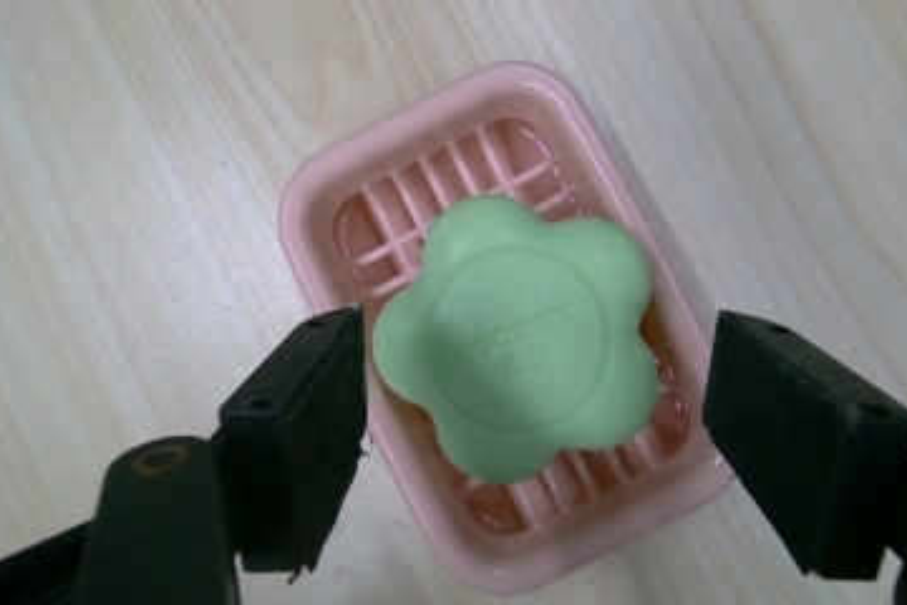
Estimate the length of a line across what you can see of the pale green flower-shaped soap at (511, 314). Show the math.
Actual size ≈ 6.0 cm
Edges: (503, 198), (523, 477)
Apparent size = √((523 − 503)² + (477 − 198)²) = 280 px
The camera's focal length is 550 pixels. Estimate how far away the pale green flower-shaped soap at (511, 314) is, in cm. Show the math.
Depth = focal length × actual size / apparent size = 550 × 6.0 / 280 = 11.8 cm
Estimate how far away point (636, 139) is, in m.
0.168
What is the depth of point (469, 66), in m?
0.171
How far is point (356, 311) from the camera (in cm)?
10.4
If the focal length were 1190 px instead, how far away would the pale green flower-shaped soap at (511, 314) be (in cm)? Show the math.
Depth = focal length × actual size / apparent size = 1190 × 6.0 / 280 = 25.5 cm
